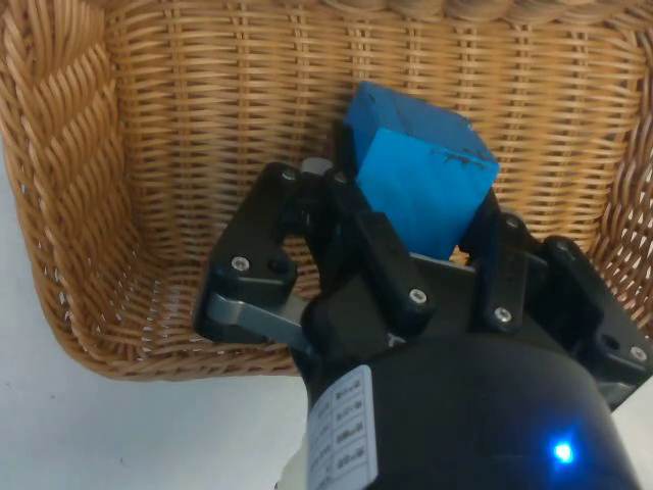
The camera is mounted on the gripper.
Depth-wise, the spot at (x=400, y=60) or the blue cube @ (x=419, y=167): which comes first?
the blue cube @ (x=419, y=167)
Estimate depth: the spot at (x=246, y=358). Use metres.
~0.289m
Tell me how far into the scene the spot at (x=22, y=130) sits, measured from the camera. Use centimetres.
~21.8cm
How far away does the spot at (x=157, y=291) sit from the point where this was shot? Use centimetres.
~30.8cm
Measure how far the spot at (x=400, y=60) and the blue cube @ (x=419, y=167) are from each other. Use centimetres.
~9.0cm
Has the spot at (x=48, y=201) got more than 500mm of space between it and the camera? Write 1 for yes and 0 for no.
0
